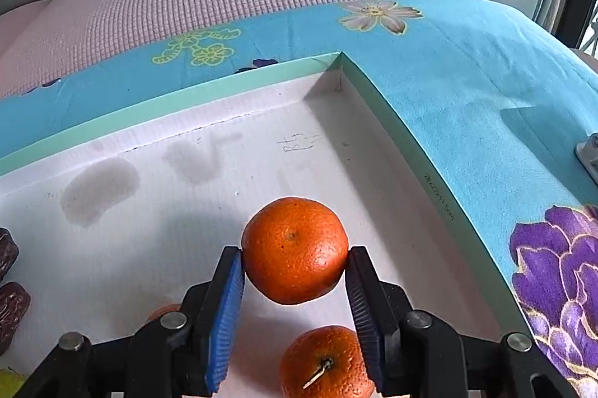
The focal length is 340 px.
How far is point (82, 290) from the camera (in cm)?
14.8
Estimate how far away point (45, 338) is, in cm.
12.9
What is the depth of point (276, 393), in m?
0.116
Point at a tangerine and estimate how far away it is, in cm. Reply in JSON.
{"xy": [294, 243], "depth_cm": 10.5}
